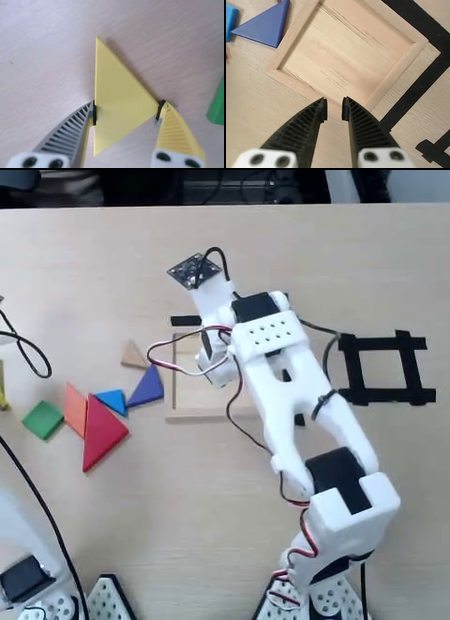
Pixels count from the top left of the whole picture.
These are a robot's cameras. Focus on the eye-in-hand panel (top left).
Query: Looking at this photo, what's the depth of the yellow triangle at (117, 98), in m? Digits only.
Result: 0.124
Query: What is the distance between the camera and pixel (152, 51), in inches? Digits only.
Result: 4.8
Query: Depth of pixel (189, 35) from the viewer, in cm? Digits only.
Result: 11.6
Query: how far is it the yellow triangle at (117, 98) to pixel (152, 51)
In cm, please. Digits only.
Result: 4.5
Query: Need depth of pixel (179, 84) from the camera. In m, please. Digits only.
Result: 0.132
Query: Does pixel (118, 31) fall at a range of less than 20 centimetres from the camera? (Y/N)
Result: Y
